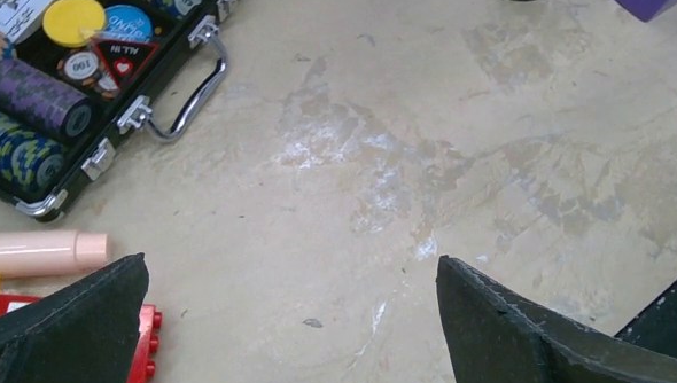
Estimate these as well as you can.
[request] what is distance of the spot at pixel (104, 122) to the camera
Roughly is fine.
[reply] 359 millimeters
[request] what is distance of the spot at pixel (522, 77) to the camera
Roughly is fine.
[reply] 491 millimeters
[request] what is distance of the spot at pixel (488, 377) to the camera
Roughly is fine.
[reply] 107 millimeters
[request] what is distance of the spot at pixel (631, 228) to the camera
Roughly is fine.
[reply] 448 millimeters
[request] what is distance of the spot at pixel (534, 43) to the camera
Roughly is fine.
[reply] 511 millimeters
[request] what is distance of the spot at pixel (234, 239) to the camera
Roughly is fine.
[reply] 381 millimeters
